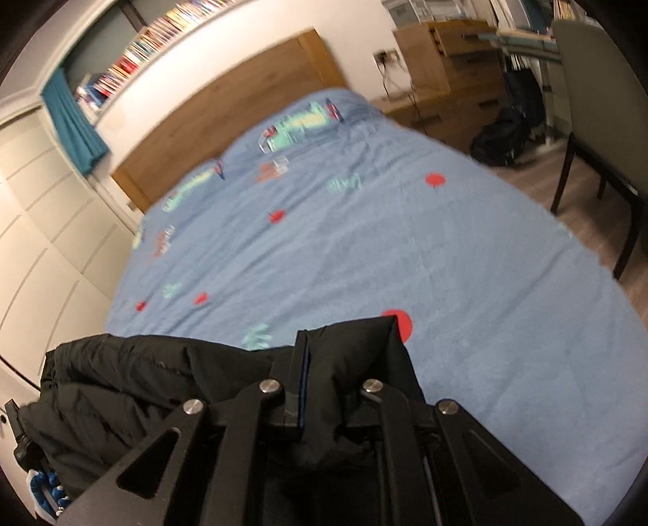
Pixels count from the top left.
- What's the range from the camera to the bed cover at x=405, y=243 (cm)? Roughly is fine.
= 35
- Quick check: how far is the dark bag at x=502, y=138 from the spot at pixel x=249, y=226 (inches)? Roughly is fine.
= 48
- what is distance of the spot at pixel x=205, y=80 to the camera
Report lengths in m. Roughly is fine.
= 0.98
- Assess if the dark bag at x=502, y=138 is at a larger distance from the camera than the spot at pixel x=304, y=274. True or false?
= true
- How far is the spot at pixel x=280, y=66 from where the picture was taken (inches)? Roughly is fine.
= 39
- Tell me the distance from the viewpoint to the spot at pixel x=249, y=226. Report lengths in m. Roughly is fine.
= 0.60
